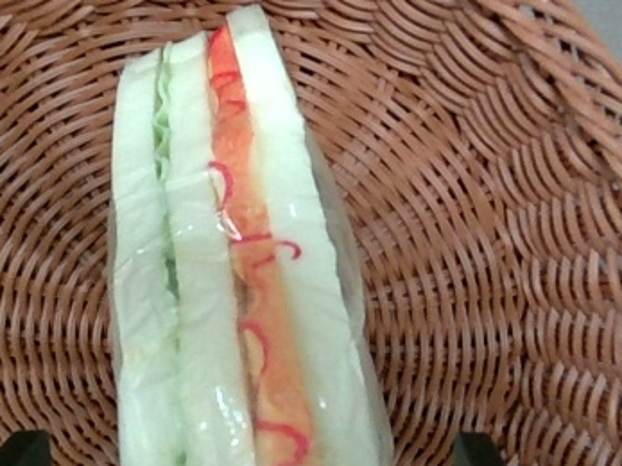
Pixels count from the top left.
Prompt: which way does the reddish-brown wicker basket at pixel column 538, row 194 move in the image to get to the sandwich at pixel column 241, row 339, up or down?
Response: down

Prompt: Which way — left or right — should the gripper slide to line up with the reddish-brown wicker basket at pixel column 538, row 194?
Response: right

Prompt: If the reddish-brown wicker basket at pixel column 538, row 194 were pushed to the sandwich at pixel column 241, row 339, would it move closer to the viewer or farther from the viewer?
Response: closer

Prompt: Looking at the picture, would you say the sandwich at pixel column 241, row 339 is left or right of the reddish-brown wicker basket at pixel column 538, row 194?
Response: left

